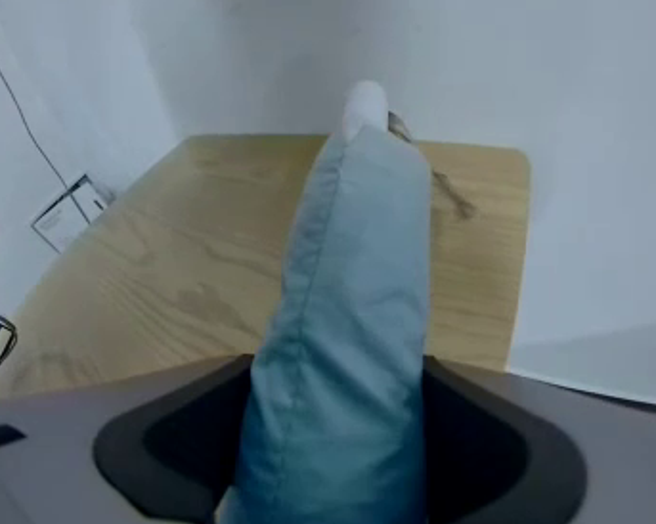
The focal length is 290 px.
**Question:** which one is more distant pixel [176, 21] or pixel [559, 196]
a: pixel [559, 196]
b: pixel [176, 21]
**Answer:** b: pixel [176, 21]

**Question:** What's the camera's distance to pixel [459, 71]?
a: 6.3 cm
b: 23.2 cm
c: 12.1 cm
d: 44.4 cm
**Answer:** b: 23.2 cm

**Question:** Distance, pixel [559, 196] to pixel [459, 71]?
a: 9.0 cm
b: 19.1 cm
**Answer:** b: 19.1 cm

